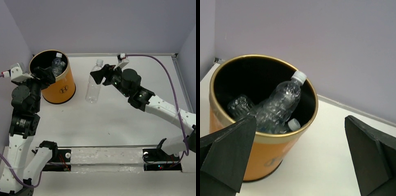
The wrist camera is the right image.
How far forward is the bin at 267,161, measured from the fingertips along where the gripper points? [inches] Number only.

1.3

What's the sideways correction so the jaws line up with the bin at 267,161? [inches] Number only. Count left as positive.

+3.2

